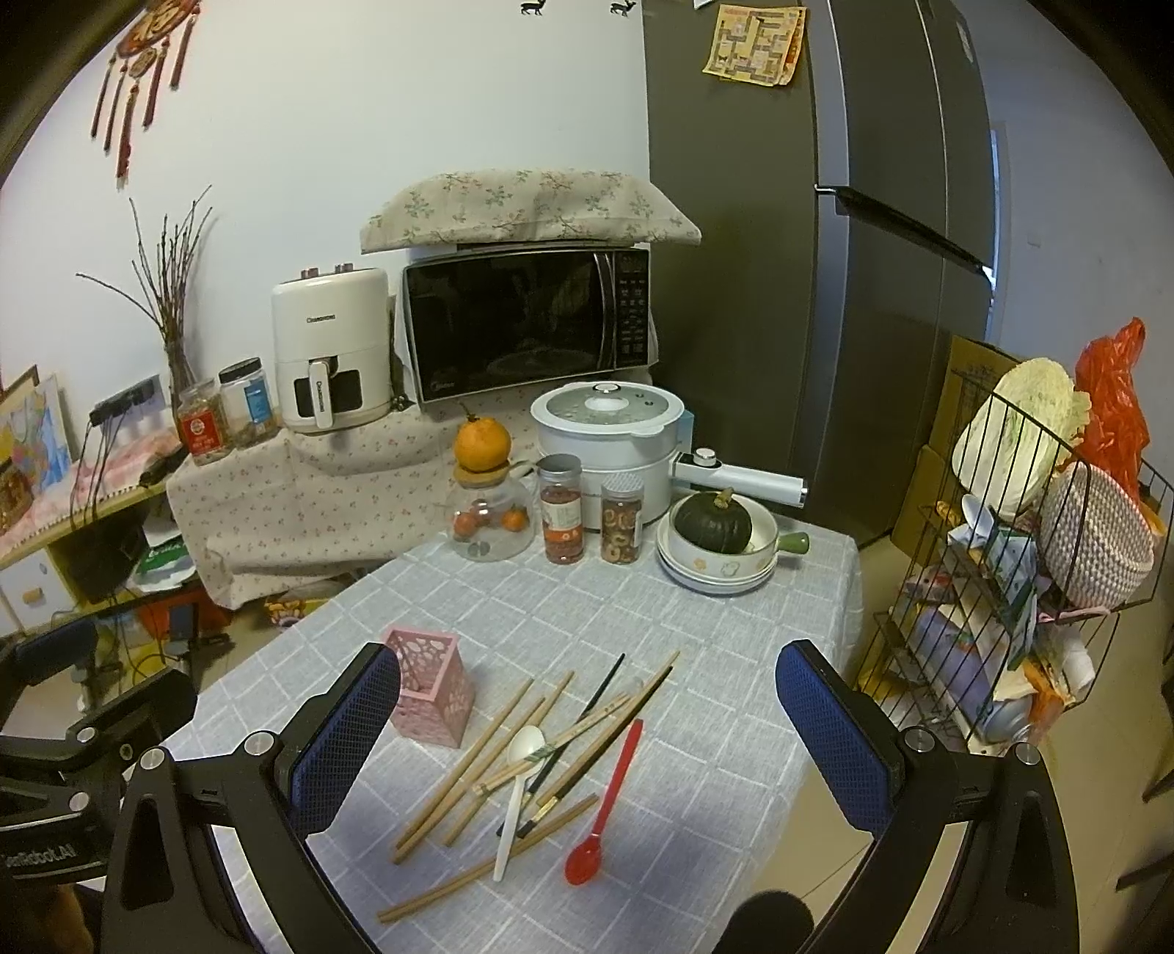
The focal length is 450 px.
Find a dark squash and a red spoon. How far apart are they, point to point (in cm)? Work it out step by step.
Dark squash: pixel (711, 521), depth ≈ 54.8 cm
Red spoon: pixel (585, 859), depth ≈ 29.5 cm
Offset in the image plane ≈ 31.7 cm
Depth offset = 54.8 - 29.5 = 25.3 cm
Straight-line distance = √(offset in the image plane² + depth offset²) = √(31.7² + 25.3²) = 40.6 cm
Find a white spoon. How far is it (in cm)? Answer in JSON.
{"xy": [527, 740], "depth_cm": 39.8}
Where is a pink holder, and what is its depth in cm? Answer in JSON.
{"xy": [434, 707], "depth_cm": 35.0}
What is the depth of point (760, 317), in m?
0.771
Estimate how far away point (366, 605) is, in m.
0.563
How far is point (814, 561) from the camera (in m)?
0.619
